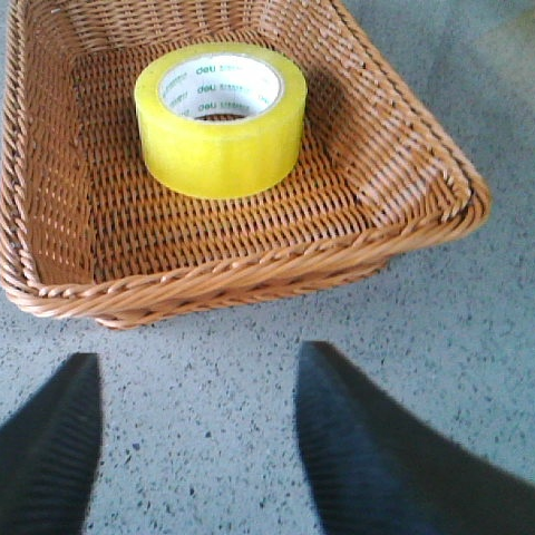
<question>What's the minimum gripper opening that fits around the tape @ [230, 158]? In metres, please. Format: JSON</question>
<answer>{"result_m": 0.101}</answer>
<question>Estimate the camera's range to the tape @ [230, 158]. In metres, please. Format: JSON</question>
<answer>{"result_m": 0.325}</answer>
